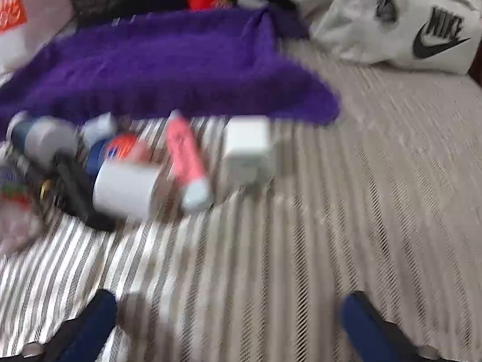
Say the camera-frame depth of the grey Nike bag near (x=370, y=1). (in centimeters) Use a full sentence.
In this image, the depth of the grey Nike bag near (x=370, y=1) is roughly 18.6 centimeters.
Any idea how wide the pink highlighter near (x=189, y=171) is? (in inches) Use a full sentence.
Width-wise, the pink highlighter near (x=189, y=171) comes in at 0.7 inches.
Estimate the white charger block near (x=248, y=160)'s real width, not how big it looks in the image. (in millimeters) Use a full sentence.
A grasp on the white charger block near (x=248, y=160) requires a jaw opening of about 26 millimeters.
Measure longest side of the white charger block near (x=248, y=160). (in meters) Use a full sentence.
Lengthwise, the white charger block near (x=248, y=160) comes in at around 0.041 meters.
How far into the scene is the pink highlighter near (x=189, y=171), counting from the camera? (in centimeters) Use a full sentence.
In this image, the depth of the pink highlighter near (x=189, y=171) is roughly 15.7 centimeters.
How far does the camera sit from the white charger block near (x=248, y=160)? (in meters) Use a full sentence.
The distance from the camera to the white charger block near (x=248, y=160) is 0.145 meters.
